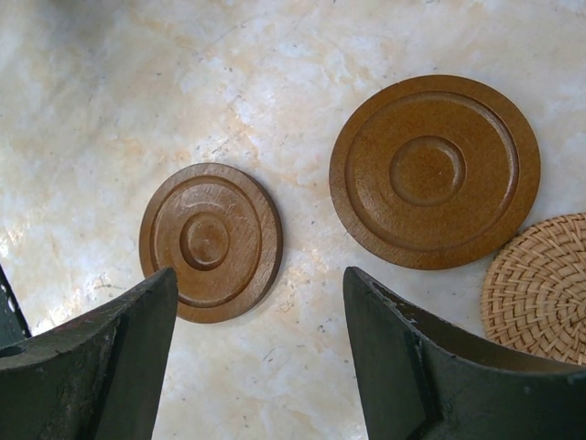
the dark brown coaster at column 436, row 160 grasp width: 10.9 centimeters.
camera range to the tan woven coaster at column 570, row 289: 19.8 centimeters.
